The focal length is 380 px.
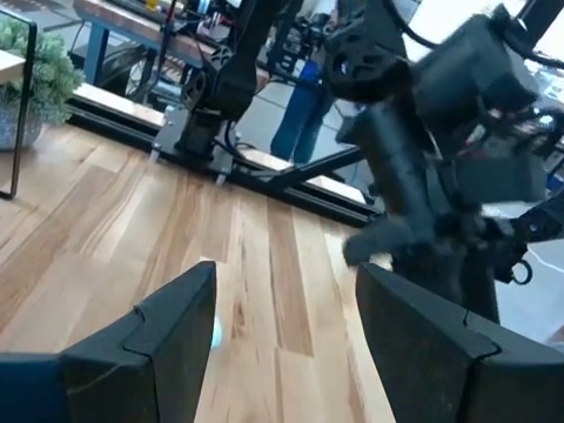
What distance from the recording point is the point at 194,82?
0.556m

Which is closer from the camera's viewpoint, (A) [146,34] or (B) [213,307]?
(B) [213,307]

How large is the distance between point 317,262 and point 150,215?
0.763 ft

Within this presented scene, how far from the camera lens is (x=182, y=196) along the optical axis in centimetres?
52.2

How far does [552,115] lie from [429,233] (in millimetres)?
120

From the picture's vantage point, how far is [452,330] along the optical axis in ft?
0.228

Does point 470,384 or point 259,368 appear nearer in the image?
point 470,384

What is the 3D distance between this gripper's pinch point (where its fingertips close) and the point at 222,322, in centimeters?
27.9

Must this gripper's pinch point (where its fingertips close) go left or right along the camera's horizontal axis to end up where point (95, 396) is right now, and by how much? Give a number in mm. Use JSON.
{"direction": "left", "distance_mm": 22}

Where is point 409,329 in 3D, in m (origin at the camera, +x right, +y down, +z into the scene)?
(0.026, 0.024, 0.080)

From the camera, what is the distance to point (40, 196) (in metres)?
0.399

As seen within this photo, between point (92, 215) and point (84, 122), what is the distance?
21.9 cm

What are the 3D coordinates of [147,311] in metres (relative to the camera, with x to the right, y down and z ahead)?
(-0.026, 0.019, 0.071)

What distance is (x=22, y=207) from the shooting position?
37.4 cm

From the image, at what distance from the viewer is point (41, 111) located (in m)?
0.409

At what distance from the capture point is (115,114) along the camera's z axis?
0.602 m

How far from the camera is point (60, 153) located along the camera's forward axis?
1.581 feet

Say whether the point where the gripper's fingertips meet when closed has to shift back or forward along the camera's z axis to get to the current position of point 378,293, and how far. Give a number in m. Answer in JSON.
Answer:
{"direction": "back", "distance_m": 0.018}

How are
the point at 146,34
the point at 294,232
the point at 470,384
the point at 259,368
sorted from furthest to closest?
the point at 146,34 > the point at 294,232 > the point at 259,368 > the point at 470,384

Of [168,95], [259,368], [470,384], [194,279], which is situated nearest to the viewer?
[470,384]

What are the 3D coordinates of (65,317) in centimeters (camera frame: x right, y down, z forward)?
(-17.6, 8.6, 29.6)

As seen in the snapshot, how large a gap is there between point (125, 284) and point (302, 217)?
1.101 feet

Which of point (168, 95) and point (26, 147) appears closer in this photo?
point (26, 147)

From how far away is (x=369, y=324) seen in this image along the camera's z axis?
3.85 inches

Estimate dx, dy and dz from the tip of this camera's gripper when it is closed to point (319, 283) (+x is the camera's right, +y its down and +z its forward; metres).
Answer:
(0.044, 0.073, 0.384)

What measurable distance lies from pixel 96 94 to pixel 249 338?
21.63 inches
